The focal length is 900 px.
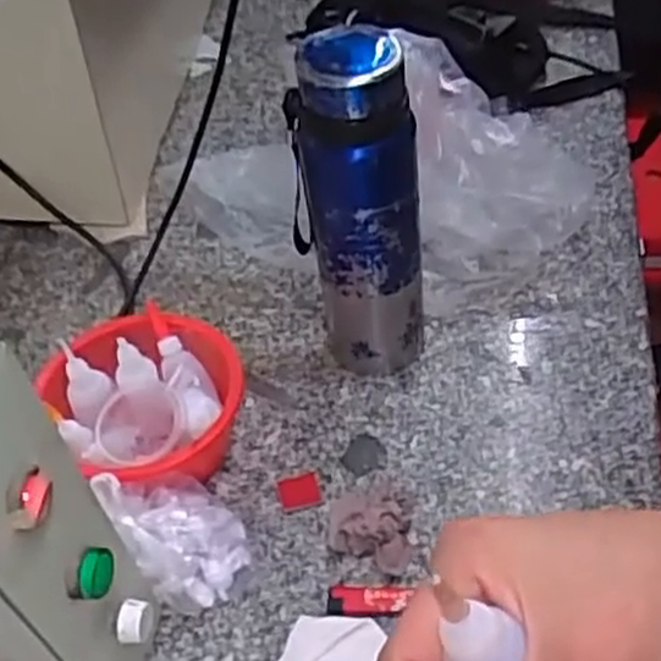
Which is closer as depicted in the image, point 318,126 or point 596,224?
point 318,126

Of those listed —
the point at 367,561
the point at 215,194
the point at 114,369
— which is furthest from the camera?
the point at 215,194

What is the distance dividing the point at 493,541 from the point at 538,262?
1.974 ft

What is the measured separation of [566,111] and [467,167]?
243 mm

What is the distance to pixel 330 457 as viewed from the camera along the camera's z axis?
0.71 m

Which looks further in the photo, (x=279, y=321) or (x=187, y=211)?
(x=187, y=211)

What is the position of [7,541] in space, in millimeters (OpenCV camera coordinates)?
(-149, 99, 434)

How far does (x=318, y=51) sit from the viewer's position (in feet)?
1.95

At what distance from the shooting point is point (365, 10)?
3.513ft

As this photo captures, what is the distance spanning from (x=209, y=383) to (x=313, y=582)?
0.18 m

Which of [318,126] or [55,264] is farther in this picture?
[55,264]

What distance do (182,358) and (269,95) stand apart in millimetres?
442

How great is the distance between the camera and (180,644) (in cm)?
61.6

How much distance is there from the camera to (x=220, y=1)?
3.926 ft

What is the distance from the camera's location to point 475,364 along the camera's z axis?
754 millimetres

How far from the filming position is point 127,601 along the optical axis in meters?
0.55

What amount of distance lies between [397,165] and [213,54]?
57.5cm

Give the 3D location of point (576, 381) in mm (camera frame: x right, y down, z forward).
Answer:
(204, 43, 732)

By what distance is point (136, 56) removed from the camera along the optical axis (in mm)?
1030

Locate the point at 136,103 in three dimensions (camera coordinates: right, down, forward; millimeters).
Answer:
(-199, -235, 999)

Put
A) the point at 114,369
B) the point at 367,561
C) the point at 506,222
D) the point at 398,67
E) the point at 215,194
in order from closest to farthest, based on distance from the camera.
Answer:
the point at 398,67
the point at 367,561
the point at 114,369
the point at 506,222
the point at 215,194

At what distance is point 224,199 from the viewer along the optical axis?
2.923 feet

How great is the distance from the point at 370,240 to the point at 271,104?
448mm
